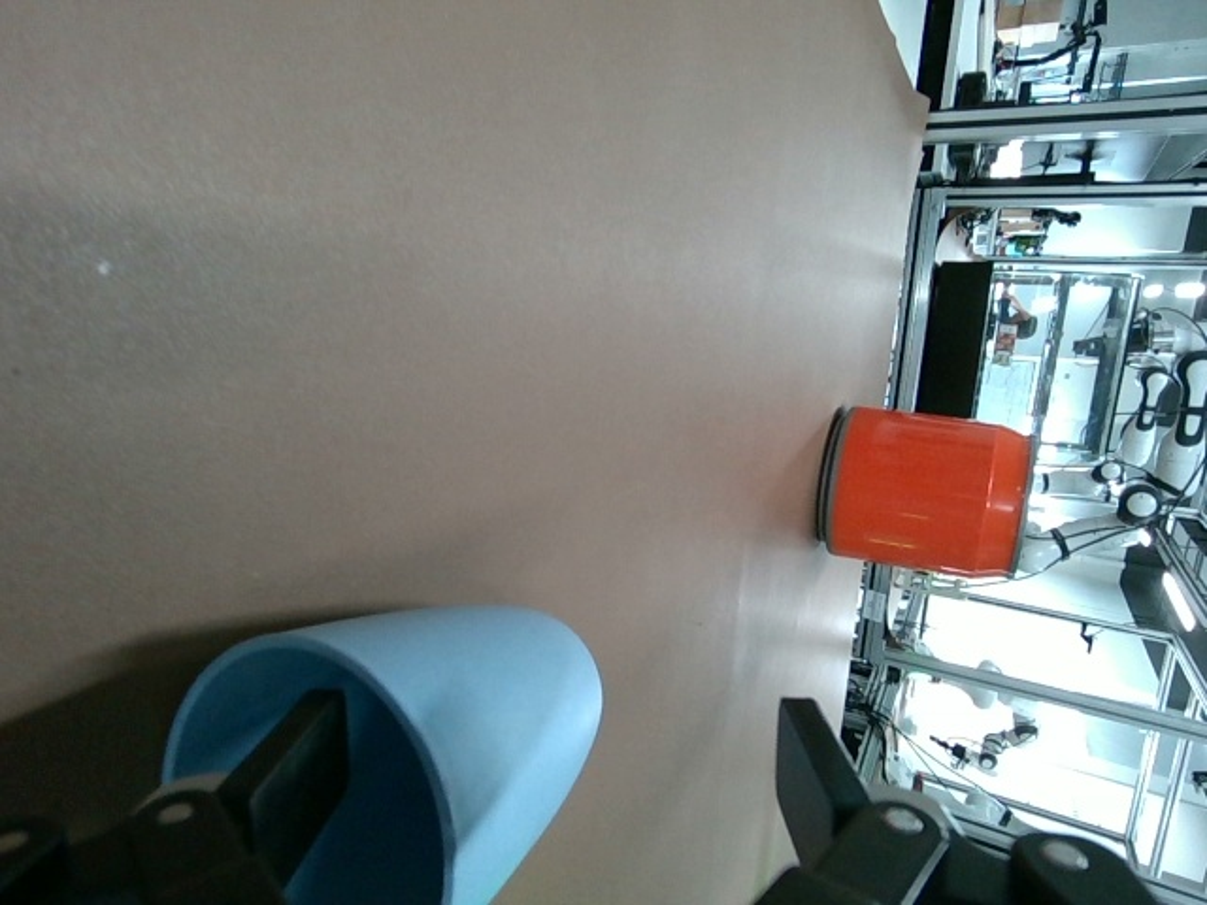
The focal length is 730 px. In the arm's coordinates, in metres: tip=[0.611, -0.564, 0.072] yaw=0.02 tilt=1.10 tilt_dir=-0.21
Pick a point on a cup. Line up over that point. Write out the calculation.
Cup: at (472, 726)
Where the gripper would land: (517, 721)
Gap right in the image ≈ -0.014 m
Gap up in the image ≈ 0.008 m
Image right, in the arm's axes = (cos(yaw), sin(yaw)) = (cos(0.02), sin(0.02)) = (1.000, 0.020)
Image up, in the arm's axes = (-sin(yaw), cos(yaw)) = (-0.020, 1.000)
Move = gap right × image right + gap up × image up = -0.014 × (1.000, 0.020) + 0.008 × (-0.020, 1.000) = (-0.014, 0.008) m
Goal = tip + move = (0.611, -0.564) + (-0.014, 0.008) = (0.597, -0.556) m
Distance to move = √((-0.014)² + 0.008²) = 0.016 m
Lined up to begin with (within 0.02 m)? 0.016 < 0.02, so yes
